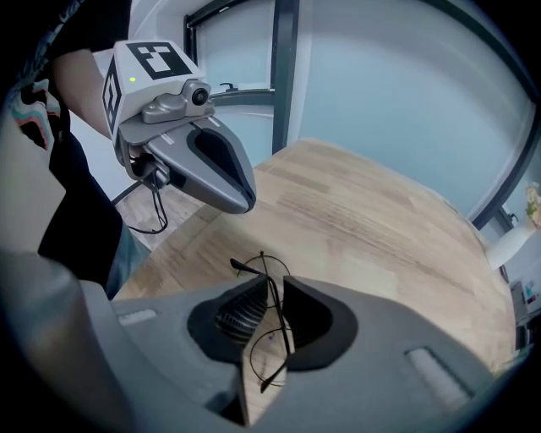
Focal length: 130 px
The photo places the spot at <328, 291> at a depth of 7.6 cm.
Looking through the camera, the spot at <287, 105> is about 62.6 cm away.
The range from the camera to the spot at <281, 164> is 29.7 cm.
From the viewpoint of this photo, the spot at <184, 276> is 11.7 cm away.
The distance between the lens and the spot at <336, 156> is 36.1 cm.
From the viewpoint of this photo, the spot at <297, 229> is 17.1 cm away.
